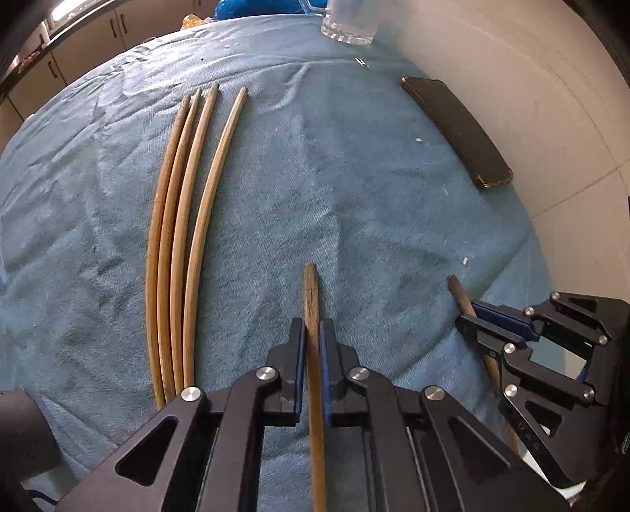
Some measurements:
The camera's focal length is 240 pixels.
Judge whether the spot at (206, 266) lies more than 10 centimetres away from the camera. yes
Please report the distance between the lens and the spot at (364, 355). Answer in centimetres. 13.1 centimetres
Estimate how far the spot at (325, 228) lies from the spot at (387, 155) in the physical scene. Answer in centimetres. 8.7 centimetres
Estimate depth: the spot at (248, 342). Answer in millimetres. 122 millimetres
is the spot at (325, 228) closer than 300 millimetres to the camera yes
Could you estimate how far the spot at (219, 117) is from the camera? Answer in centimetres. 15.6 centimetres
